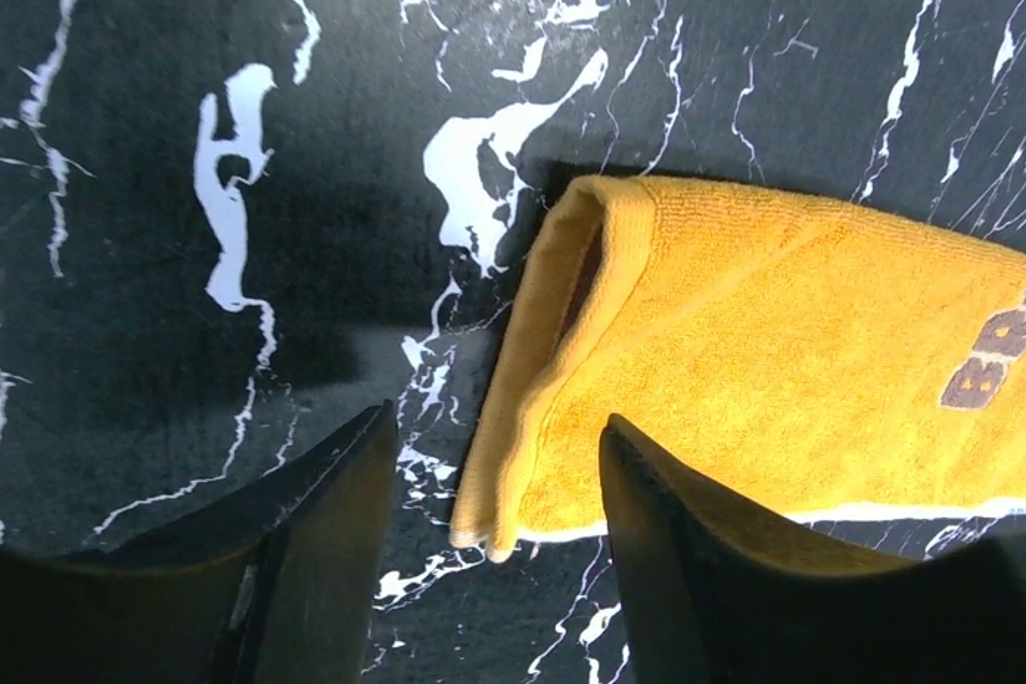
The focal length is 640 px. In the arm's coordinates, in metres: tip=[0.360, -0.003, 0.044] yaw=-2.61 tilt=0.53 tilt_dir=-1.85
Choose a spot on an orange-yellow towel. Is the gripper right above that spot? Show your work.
Orange-yellow towel: pixel (846, 353)
Spot straight below the gripper: (458, 361)
Error right in the image ≈ 0.134 m
Error up in the image ≈ -0.022 m
Image right, in the arm's axes = (cos(yaw), sin(yaw)) = (cos(-2.61), sin(-2.61)) = (-0.862, -0.507)
Image up, in the arm's axes = (-sin(yaw), cos(yaw)) = (0.507, -0.862)
Move = error right × image right + error up × image up = 0.134 × (-0.862, -0.507) + (-0.022) × (0.507, -0.862) = (-0.127, -0.049) m
Target = tip + move = (0.360, -0.003) + (-0.127, -0.049) = (0.233, -0.052) m
Distance to move = √((-0.127)² + (-0.049)²) = 0.136 m
Lined up (within 0.02 m)? 0.136 ≥ 0.02, so no
